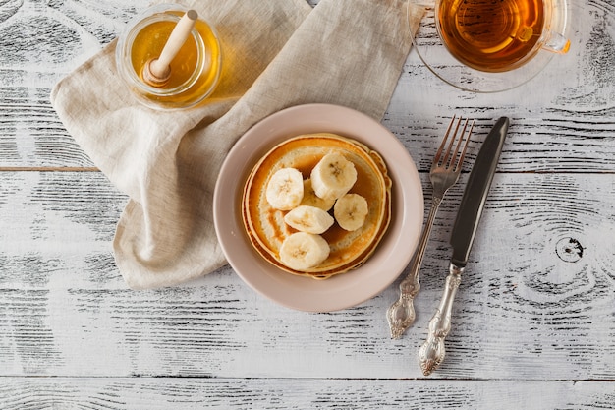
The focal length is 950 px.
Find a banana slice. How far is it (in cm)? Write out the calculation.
Location: (304, 251)
Edge pixels: (280, 255), (328, 247)
Size in the image = √((328 - 280)² + (255 - 247)²) = 49 px
Real size ≈ 4.1 cm
Distance = focal length · real size / size in the image = 950 · 4.1 / 49 = 79.5 cm
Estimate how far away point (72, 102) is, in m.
0.849
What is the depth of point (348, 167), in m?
0.794
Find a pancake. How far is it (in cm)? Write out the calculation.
Location: (336, 237)
Edge pixels: (242, 205), (389, 200)
Size in the image = √((389 - 242)² + (205 - 200)²) = 147 px
Real size ≈ 12.6 cm
Distance = focal length · real size / size in the image = 950 · 12.6 / 147 = 81.4 cm
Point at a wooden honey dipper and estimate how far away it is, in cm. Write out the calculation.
Location: (169, 51)
Edge pixels: (149, 85), (194, 10)
Size in the image = √((194 - 149)² + (85 - 10)²) = 87 px
Real size ≈ 7.2 cm
Distance = focal length · real size / size in the image = 950 · 7.2 / 87 = 78.6 cm
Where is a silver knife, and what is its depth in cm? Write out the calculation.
Location: (464, 241)
Edge pixels: (426, 375), (501, 117)
Size in the image = √((501 - 426)² + (375 - 117)²) = 269 px
Real size ≈ 24.2 cm
Distance = focal length · real size / size in the image = 950 · 24.2 / 269 = 85.5 cm
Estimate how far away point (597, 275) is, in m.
0.876
